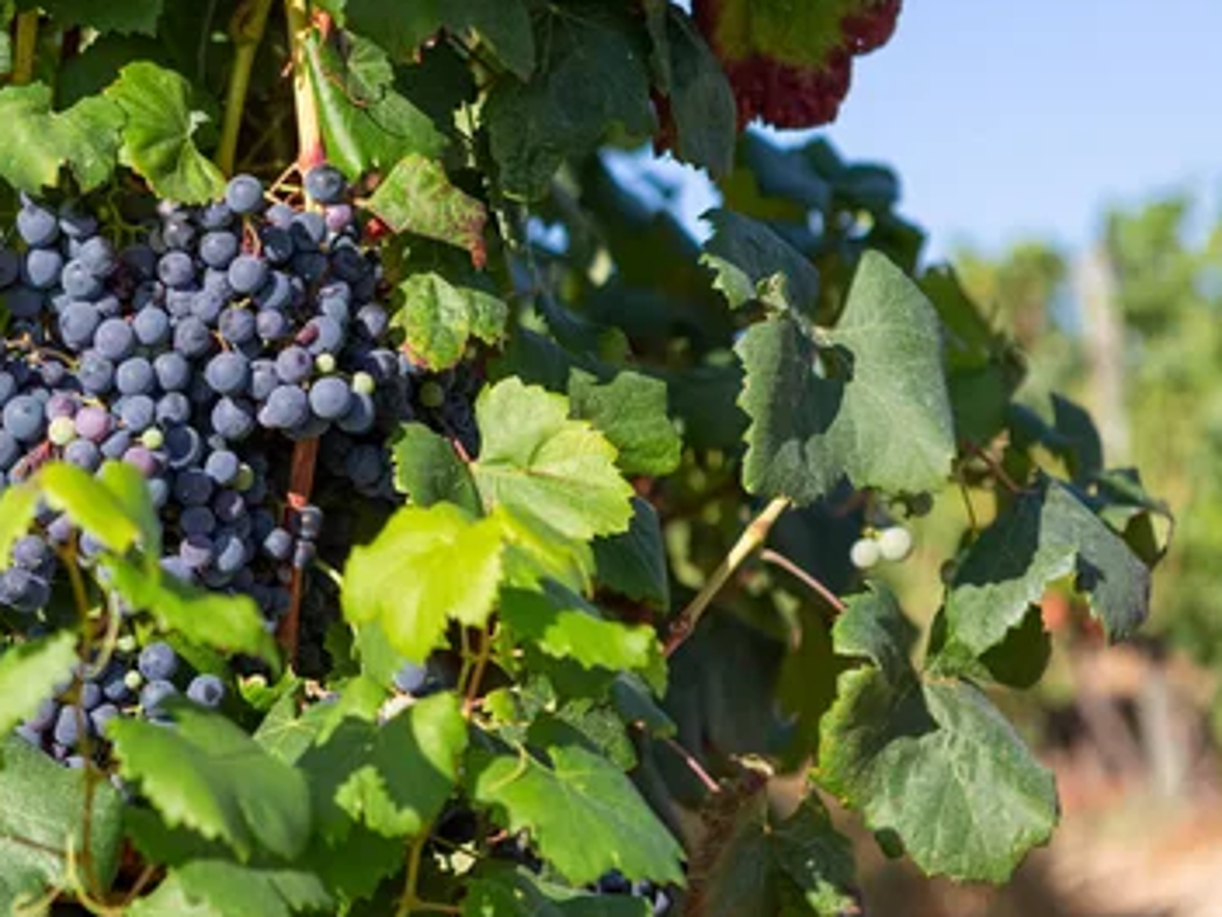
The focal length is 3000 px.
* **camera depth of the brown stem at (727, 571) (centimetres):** 101
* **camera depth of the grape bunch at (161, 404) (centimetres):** 86
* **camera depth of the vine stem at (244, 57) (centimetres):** 94
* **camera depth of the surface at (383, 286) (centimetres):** 91
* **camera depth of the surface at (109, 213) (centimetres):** 89
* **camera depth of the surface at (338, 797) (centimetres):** 78
